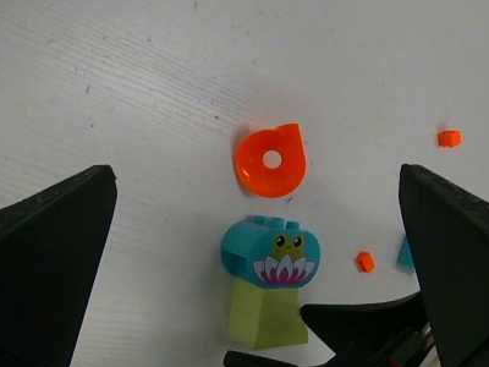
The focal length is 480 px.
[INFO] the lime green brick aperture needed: 5 cm.
